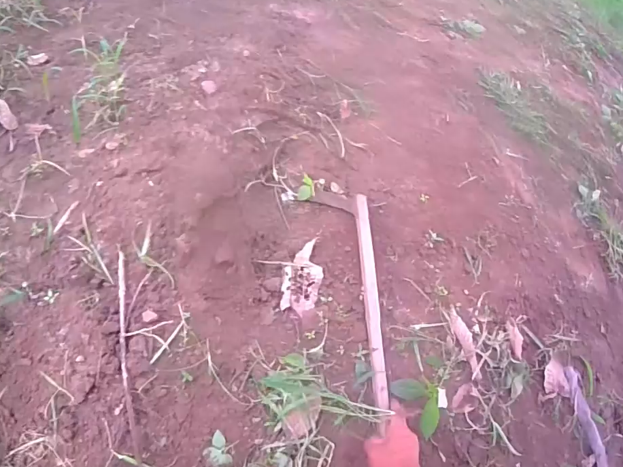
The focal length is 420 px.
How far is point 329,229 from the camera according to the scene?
79.6 cm

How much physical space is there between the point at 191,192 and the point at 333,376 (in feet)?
1.252

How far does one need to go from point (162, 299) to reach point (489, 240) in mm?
740

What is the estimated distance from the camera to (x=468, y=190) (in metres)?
0.995

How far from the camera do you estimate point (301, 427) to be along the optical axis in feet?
1.931

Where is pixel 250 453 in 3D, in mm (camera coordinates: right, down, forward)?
(-76, 321, 547)

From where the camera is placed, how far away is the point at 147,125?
76.1cm

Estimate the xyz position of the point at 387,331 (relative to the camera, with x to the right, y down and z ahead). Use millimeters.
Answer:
(137, 167, 717)

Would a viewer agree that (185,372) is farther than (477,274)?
No

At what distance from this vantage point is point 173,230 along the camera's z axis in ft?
2.028

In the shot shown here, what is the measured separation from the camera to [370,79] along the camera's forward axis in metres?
1.111

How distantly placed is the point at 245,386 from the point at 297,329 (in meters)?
0.136

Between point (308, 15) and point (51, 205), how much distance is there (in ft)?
3.055

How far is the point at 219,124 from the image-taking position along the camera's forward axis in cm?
77.4

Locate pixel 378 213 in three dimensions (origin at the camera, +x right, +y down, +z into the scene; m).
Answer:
(0.139, -0.042, 0.854)

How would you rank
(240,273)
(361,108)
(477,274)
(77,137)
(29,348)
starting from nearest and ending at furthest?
(29,348)
(240,273)
(77,137)
(477,274)
(361,108)

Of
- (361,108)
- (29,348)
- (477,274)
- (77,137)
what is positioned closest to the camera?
(29,348)

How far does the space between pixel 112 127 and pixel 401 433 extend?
768 millimetres

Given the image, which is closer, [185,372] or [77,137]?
[185,372]

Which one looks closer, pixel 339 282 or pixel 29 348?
pixel 29 348

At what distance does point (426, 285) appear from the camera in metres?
0.802

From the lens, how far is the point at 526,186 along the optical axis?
1.135 metres

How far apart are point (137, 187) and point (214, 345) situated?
29.6 cm
